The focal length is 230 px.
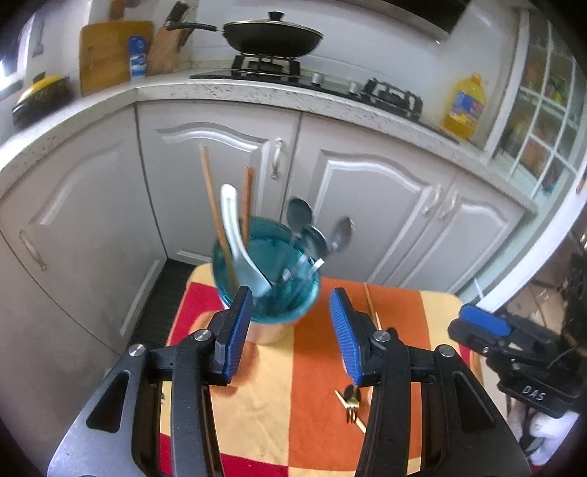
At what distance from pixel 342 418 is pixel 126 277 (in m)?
0.71

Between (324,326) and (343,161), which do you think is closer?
(324,326)

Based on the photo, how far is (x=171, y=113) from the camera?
1.471 feet

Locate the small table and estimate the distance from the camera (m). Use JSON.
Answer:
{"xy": [319, 352], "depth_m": 0.304}

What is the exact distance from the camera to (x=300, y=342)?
1.022 feet

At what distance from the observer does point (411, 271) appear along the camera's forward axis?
78.3cm

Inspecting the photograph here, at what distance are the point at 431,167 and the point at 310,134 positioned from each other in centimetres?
32.6

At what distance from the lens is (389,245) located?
0.70 m

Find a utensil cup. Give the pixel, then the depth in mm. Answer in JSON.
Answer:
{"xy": [269, 304], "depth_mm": 267}

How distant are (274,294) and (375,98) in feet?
2.29

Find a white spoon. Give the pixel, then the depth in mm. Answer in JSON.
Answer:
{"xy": [234, 238], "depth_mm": 225}

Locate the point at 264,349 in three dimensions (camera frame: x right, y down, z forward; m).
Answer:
(-0.037, 0.157, 0.295)

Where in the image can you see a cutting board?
(110, 51)

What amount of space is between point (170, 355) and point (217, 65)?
113.6cm

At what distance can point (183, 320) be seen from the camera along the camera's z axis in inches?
11.78

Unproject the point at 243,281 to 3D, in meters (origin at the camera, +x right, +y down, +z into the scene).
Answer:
(-0.057, 0.049, 0.263)

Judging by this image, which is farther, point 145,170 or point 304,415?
point 145,170

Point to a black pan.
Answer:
(273, 36)

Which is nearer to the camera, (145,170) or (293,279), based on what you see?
(293,279)

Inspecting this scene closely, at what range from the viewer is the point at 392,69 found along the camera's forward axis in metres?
0.72

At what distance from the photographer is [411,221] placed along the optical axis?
61.7cm

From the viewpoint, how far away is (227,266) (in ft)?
0.82
